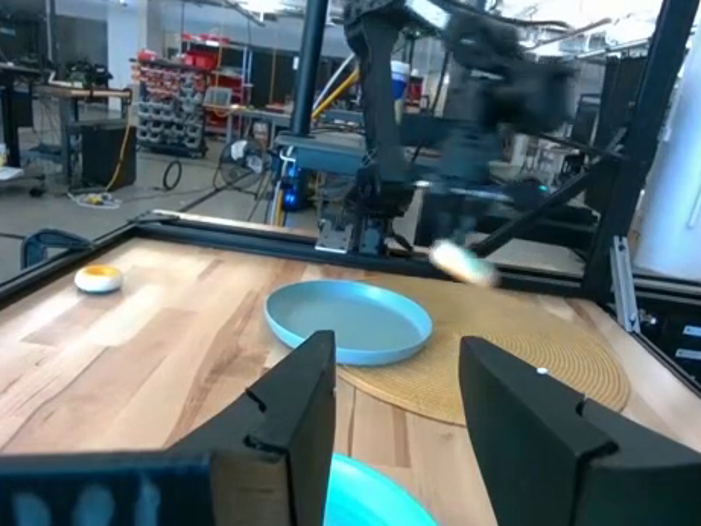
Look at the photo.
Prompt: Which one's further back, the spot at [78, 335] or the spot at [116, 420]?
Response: spot at [78, 335]

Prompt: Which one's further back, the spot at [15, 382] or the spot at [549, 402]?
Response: spot at [15, 382]

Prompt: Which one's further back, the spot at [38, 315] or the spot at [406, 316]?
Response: spot at [406, 316]

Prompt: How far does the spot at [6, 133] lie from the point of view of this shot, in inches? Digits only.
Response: 130.1

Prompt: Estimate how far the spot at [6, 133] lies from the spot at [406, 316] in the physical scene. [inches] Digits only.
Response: 148.2

